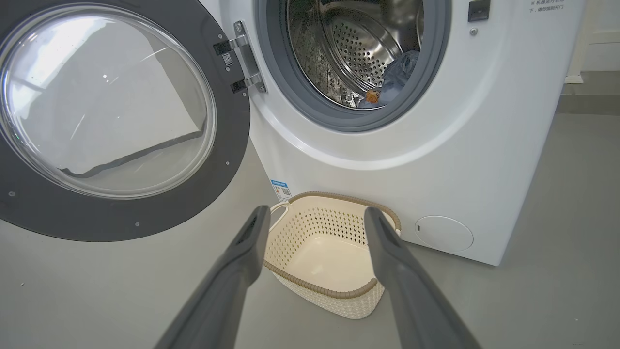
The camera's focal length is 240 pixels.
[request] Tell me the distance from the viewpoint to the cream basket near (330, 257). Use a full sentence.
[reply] From the lens, the cream basket near (330, 257) is about 57.5 cm away.
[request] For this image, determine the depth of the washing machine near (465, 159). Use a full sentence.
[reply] From the viewpoint of this photo, the washing machine near (465, 159) is 35.6 cm away.
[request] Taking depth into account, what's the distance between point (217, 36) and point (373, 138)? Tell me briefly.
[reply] The 3D distance between point (217, 36) and point (373, 138) comes to 33.8 cm.
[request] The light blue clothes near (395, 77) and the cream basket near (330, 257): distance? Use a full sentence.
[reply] distance from the light blue clothes near (395, 77) to the cream basket near (330, 257) is roughly 45.4 cm
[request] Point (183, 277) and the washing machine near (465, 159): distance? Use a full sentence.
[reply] The segment joining point (183, 277) and the washing machine near (465, 159) has a length of 70.0 cm.
